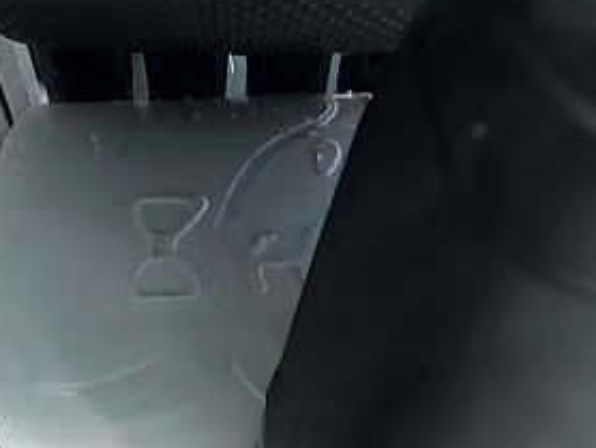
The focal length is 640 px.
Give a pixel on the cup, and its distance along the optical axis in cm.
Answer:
(131,284), 8.1 cm

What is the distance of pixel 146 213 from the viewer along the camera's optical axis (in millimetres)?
84

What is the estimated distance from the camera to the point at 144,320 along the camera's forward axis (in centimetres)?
8.0

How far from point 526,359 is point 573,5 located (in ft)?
0.079

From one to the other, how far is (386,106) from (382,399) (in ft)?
0.078

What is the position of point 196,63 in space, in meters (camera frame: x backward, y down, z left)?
(-0.099, -0.025, 0.016)

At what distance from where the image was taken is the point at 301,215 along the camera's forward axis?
8.1 centimetres

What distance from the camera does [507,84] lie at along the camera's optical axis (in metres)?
0.044

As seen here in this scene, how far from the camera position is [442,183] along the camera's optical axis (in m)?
0.047

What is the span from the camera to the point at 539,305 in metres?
0.045

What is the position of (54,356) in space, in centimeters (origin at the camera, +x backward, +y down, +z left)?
(-8.3, 1.8, 3.3)

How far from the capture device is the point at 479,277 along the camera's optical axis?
4.6 cm

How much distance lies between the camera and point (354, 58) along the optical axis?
3.73 inches
